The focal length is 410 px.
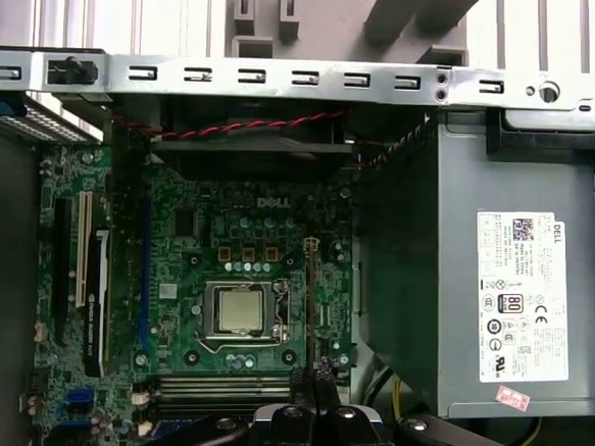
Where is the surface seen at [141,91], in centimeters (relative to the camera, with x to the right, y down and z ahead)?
(-6.3, -5.3, 16.2)

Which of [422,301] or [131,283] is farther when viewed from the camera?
[131,283]

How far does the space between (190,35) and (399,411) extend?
1.175ft

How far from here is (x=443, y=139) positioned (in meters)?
0.188

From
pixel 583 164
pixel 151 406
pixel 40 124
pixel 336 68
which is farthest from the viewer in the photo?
pixel 151 406

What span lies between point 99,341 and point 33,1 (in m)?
0.286

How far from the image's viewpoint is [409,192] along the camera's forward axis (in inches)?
8.75

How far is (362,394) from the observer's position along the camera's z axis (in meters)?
0.326

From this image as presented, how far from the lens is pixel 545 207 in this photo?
19.0 cm

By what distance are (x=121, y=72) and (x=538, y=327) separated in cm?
21.4

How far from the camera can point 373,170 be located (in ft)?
0.979

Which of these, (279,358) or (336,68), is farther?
(279,358)

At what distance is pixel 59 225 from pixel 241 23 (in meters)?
0.210

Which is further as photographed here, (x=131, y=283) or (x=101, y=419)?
(x=101, y=419)

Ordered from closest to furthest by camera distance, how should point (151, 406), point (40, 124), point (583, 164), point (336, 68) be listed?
1. point (336, 68)
2. point (583, 164)
3. point (40, 124)
4. point (151, 406)

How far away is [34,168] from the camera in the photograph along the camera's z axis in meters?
0.301

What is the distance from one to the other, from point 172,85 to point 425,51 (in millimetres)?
260

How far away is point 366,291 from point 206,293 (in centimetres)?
12.4

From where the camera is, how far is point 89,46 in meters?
0.327

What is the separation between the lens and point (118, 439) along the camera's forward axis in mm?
301

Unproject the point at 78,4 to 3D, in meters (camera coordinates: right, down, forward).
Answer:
(-0.182, -0.182, 0.328)

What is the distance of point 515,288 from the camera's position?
18.7 cm

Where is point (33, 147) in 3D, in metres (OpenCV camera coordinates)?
(-0.201, -0.058, 0.300)
